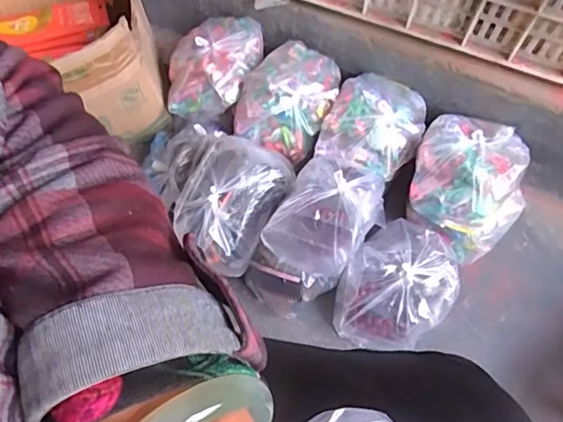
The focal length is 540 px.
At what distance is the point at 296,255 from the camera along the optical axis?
2.257 ft

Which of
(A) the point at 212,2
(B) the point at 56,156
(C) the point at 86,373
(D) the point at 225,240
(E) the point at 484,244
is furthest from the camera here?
(A) the point at 212,2

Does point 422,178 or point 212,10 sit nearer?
point 422,178

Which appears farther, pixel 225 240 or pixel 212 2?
pixel 212 2

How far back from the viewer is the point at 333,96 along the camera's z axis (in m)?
0.79

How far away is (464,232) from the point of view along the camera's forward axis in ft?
2.60

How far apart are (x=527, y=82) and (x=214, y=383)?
728mm

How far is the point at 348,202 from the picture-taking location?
2.203 feet

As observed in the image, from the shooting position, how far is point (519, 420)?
1.225 ft

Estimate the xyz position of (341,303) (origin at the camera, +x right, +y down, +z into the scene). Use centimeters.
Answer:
(8.7, 13.4, 78.2)

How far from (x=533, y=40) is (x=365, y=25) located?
8.85 inches

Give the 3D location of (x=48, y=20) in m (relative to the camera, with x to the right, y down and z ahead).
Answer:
(-0.368, -0.302, 0.848)

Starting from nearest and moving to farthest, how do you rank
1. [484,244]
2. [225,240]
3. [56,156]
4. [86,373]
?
1. [86,373]
2. [56,156]
3. [225,240]
4. [484,244]

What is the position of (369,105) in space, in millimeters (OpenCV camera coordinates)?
(125, -151, 775)

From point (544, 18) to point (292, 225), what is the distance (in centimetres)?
40.4

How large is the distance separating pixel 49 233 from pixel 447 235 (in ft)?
2.30

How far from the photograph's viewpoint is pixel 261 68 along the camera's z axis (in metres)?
0.82

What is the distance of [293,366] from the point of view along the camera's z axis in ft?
1.23

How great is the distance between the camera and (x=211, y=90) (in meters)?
0.83

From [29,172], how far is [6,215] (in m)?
0.02

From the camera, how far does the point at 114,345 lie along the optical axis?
17.6 cm

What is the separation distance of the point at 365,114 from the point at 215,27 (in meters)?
0.29

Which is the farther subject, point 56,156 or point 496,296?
point 496,296
